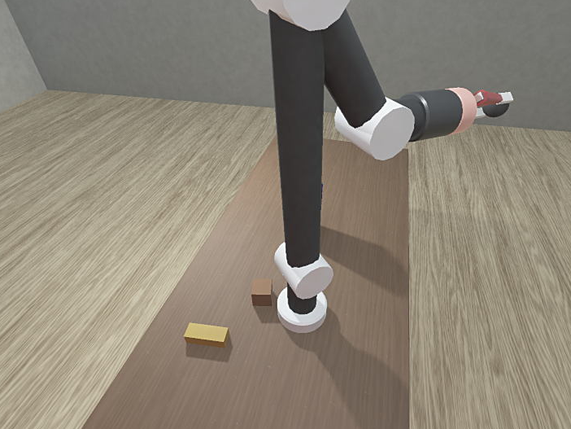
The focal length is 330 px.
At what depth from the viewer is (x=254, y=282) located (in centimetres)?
69.9

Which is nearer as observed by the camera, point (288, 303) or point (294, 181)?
point (294, 181)

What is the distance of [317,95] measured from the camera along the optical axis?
1.212ft

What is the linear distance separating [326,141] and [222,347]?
0.86 m

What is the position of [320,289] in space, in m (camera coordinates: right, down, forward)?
(0.064, 0.134, 0.590)

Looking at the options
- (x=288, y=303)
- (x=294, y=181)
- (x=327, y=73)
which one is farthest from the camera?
(x=288, y=303)

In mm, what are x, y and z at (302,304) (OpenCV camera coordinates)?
(32, 169, 621)

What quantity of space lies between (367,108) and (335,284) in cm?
43.8

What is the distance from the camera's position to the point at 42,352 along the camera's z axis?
1.35m

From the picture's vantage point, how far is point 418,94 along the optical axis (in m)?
0.48

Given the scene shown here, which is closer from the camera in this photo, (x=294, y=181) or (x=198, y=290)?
(x=294, y=181)

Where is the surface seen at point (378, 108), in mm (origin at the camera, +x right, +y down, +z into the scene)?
(120, -136, 420)

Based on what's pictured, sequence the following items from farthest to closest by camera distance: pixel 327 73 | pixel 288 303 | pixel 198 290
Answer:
pixel 198 290
pixel 288 303
pixel 327 73

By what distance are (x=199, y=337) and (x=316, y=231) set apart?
314 mm

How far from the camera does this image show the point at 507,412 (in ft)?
3.73

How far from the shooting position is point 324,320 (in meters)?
0.67

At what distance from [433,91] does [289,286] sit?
404 millimetres

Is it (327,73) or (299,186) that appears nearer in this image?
(327,73)

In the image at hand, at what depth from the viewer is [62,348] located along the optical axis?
1.36 m

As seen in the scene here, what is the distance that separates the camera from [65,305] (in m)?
1.52

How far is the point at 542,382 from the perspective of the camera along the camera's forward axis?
47.61 inches

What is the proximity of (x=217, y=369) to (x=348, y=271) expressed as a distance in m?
0.35

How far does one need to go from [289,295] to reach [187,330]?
0.21m
